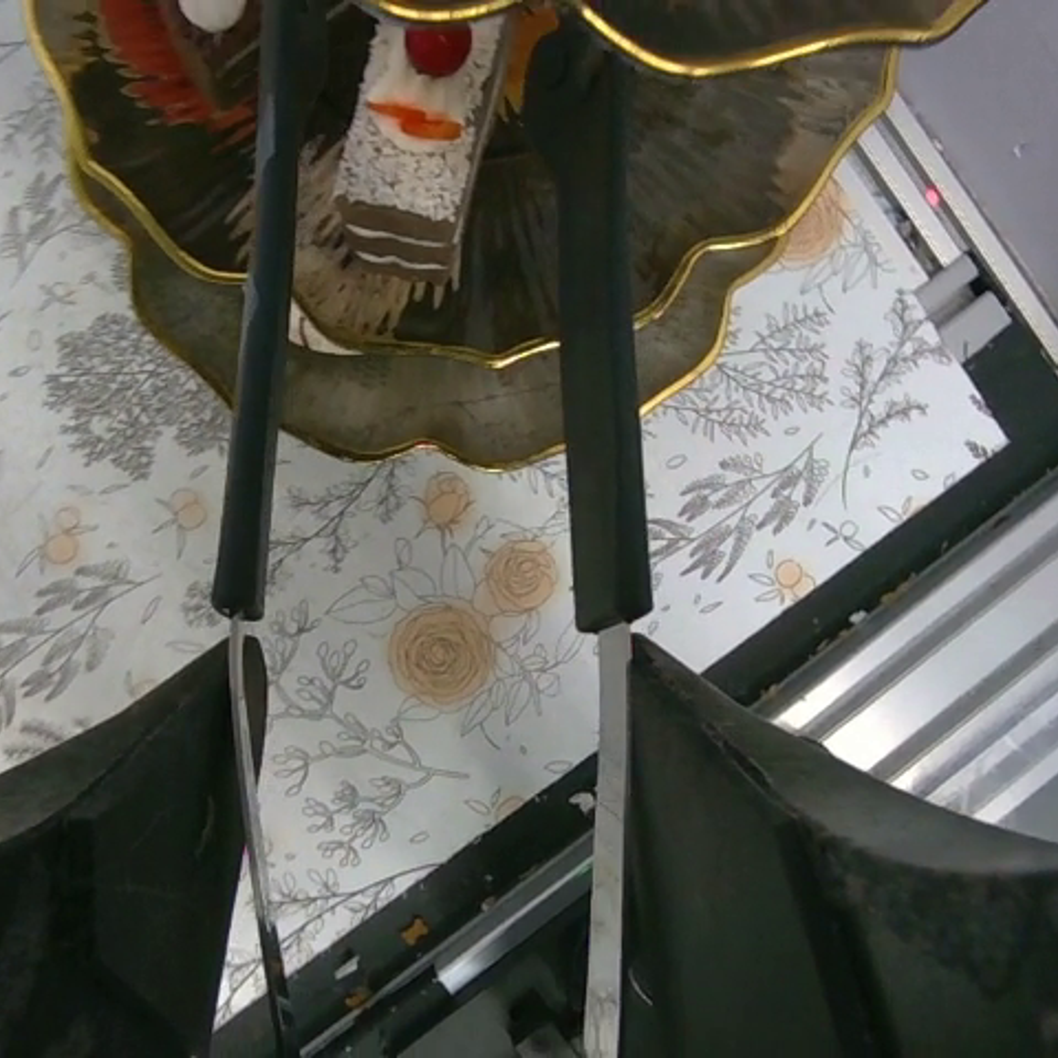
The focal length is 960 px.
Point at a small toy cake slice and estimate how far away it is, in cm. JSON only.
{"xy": [435, 65], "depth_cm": 18.9}
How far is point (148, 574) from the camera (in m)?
0.343
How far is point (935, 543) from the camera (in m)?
0.383
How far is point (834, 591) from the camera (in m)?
0.372
